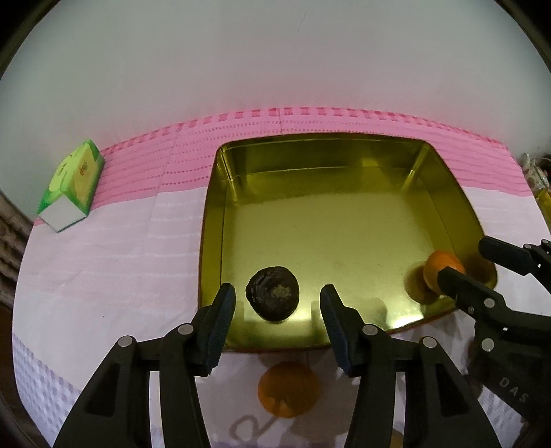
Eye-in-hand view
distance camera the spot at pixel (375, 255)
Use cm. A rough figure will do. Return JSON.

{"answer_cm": 17}

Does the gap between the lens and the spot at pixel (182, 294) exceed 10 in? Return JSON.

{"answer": false}

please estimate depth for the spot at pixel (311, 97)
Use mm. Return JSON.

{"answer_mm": 269}

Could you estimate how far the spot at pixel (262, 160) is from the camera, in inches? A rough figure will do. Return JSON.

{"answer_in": 8}

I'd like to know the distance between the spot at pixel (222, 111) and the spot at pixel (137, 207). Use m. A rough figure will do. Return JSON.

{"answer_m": 0.19}

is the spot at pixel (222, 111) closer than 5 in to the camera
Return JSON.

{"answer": false}

